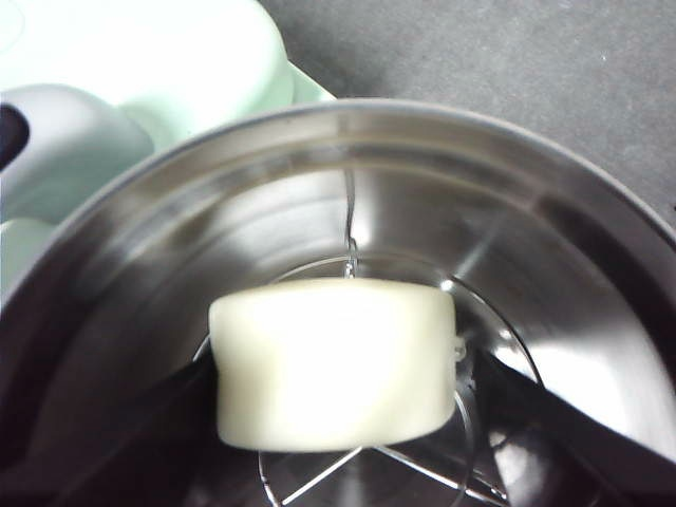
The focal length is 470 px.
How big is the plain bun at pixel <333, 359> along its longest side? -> Maybe 5.5 centimeters.
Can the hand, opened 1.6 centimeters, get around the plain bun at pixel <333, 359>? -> no
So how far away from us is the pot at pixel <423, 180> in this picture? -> Close to 10.4 centimeters.
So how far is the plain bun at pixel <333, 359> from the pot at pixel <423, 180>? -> 4.3 centimeters
